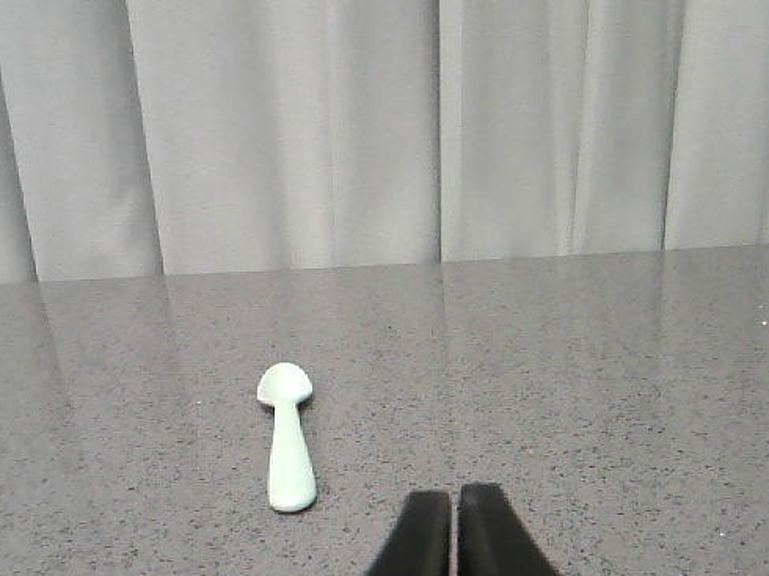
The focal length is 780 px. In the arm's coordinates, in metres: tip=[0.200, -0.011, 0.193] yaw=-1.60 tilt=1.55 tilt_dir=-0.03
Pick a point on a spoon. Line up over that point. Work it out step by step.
Spoon: at (283, 388)
Where the gripper would land: below the picture
Gap right in the picture ≈ -0.098 m
Gap up in the picture ≈ 0.317 m
Picture right, in the arm's axes = (cos(yaw), sin(yaw)) = (cos(-1.60), sin(-1.60)) = (-0.029, -1.000)
Picture up, in the arm's axes = (-sin(yaw), cos(yaw)) = (1.000, -0.029)
Move = gap right · picture right + gap up · picture up = -0.098 · (-0.029, -1.000) + 0.317 · (1.000, -0.029) = (0.320, 0.089) m
Target = tip + move = (0.200, -0.011) + (0.320, 0.089) = (0.520, 0.078) m
Length of the move = √(0.320² + 0.089²) = 0.332 m
Lined up to begin with (within 0.02 m)? 0.332 ≥ 0.02, so no
